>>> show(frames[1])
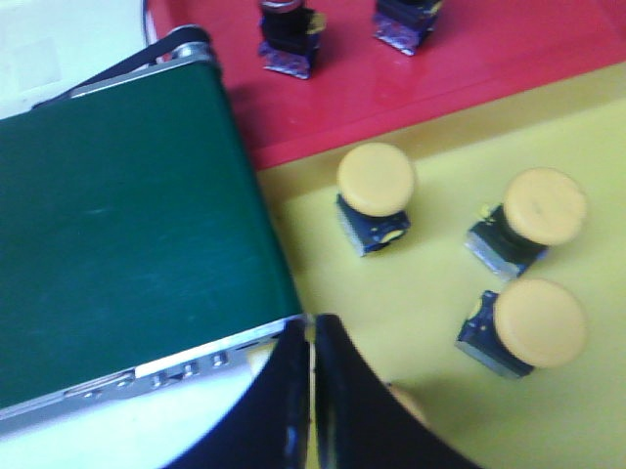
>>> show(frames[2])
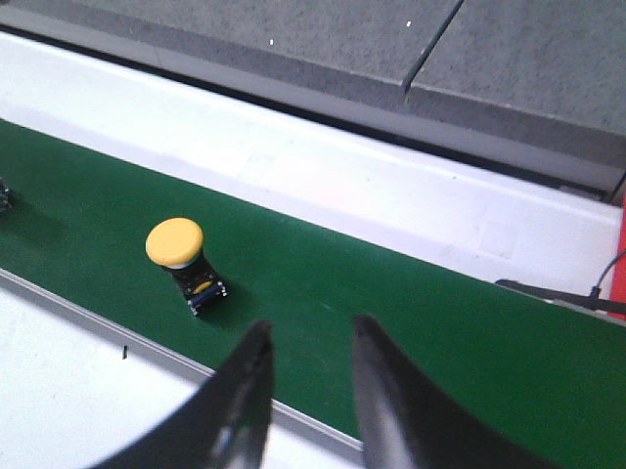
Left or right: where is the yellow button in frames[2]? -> left
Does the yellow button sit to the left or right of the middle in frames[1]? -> right
